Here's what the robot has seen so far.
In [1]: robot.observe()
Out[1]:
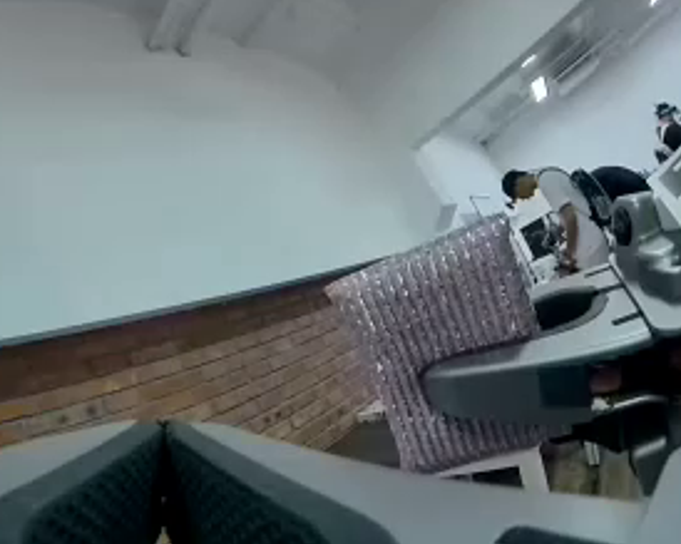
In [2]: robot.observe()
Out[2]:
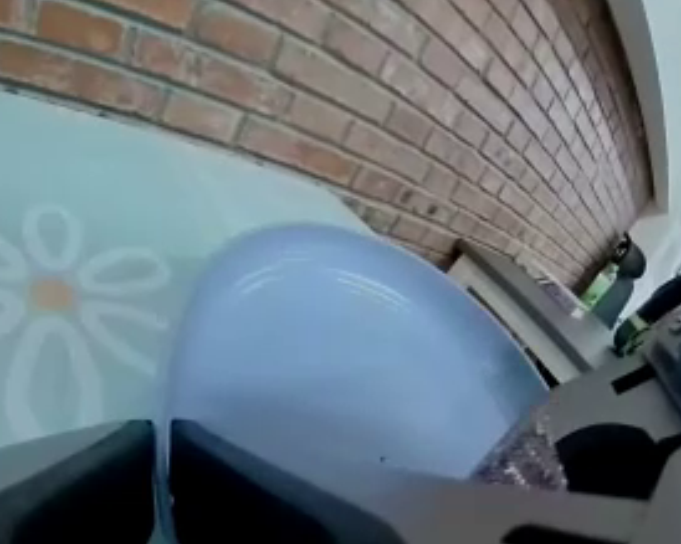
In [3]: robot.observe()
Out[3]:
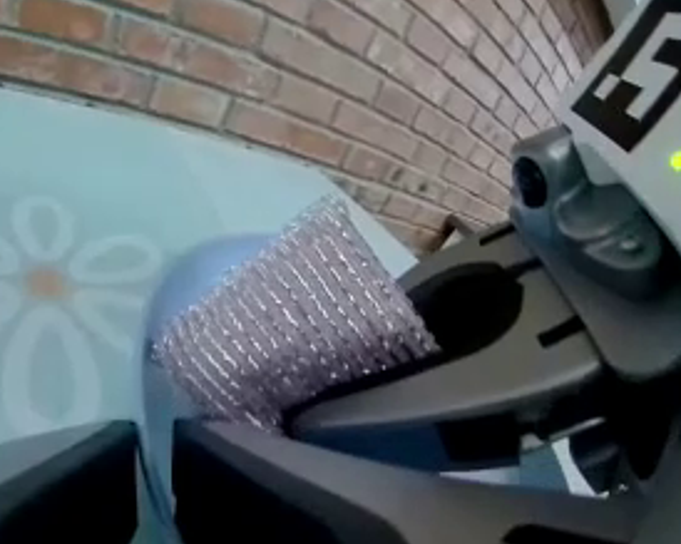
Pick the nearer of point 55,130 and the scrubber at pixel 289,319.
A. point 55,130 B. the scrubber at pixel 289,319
B
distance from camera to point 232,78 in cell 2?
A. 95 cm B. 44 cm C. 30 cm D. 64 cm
B
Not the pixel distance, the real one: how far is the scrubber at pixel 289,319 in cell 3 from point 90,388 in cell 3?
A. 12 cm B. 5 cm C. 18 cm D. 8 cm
D
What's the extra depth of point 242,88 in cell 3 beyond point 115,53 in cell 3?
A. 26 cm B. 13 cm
B
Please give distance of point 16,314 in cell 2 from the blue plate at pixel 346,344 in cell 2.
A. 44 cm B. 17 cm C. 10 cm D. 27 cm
B
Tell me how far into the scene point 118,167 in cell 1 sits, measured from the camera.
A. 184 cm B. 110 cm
B
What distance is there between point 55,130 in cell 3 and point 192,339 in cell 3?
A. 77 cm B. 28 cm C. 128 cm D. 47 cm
B
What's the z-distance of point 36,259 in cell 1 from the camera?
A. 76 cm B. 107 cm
A
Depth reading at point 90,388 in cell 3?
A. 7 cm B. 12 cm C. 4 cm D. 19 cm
B
